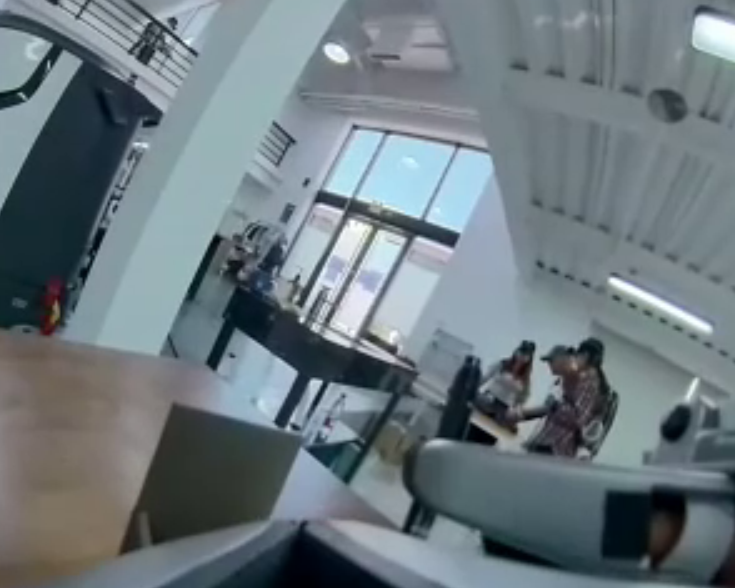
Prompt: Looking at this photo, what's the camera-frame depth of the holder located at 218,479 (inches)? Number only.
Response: 6.6

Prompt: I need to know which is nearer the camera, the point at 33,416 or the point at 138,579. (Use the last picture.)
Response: point at 138,579

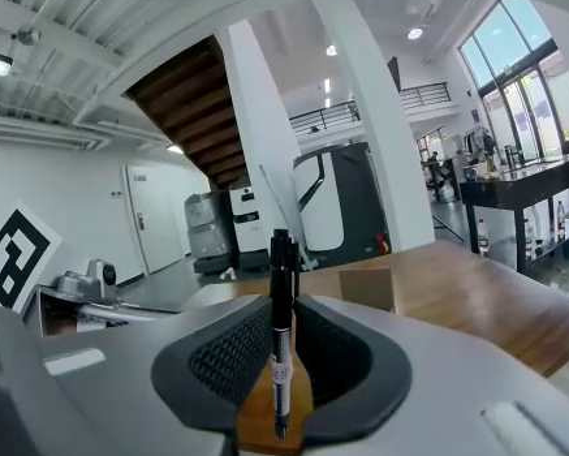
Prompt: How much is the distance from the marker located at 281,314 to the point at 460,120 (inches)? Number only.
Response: 295.7

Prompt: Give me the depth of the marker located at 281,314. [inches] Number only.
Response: 4.3

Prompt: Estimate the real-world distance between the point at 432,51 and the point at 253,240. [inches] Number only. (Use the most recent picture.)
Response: 305.4

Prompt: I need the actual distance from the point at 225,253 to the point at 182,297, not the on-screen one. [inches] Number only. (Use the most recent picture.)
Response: 27.8

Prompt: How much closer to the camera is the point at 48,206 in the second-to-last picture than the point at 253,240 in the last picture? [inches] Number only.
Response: 47.8

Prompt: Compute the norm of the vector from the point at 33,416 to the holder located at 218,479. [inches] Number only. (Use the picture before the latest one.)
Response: 10.2

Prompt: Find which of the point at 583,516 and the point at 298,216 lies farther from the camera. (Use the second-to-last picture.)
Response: point at 298,216

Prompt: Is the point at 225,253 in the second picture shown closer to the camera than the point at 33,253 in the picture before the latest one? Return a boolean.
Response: false

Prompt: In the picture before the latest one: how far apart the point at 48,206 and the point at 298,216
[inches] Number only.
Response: 243.3

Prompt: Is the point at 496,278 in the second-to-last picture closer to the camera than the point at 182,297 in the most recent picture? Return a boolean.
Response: false

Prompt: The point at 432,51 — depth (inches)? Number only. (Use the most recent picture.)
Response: 149.5

